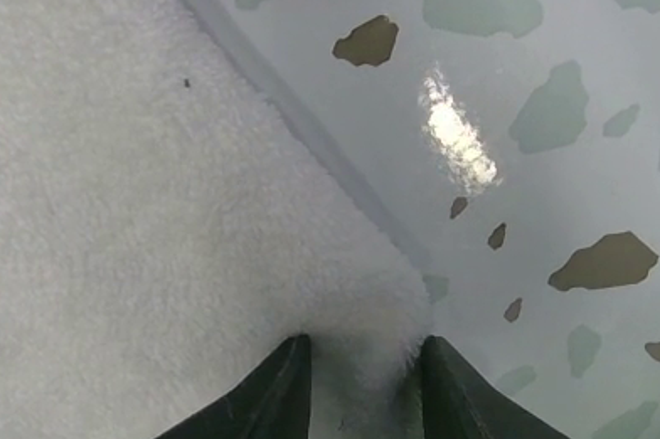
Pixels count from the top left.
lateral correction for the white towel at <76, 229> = left
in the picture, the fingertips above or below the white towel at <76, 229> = below
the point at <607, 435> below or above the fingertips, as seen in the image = below
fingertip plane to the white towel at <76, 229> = 1.1 centimeters
